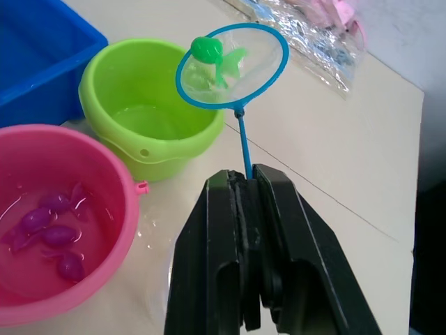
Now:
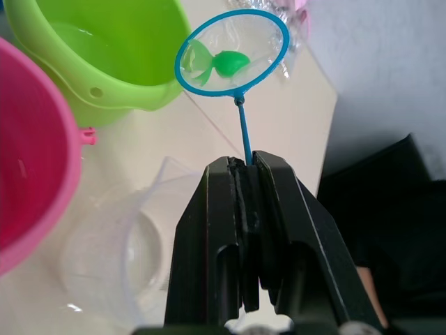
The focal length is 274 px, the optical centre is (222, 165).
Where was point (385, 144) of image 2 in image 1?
out of view
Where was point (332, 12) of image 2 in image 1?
[387, 12]
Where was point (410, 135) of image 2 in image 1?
out of view
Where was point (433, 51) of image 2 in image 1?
out of view
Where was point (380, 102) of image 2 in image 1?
out of view
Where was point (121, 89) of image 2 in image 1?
[165, 146]
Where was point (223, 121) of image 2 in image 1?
[283, 151]
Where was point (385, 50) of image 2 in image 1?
out of view
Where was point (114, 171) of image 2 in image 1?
[182, 213]
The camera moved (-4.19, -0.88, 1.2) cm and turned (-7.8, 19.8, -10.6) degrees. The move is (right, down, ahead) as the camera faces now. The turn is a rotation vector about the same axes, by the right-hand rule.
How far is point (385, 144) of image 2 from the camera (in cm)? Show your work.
Match in image 1: out of view, so can't triangulate
Estimated depth: about 79.6 cm
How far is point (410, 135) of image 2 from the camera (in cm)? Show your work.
Match in image 1: out of view, so can't triangulate
Estimated depth: about 76.4 cm
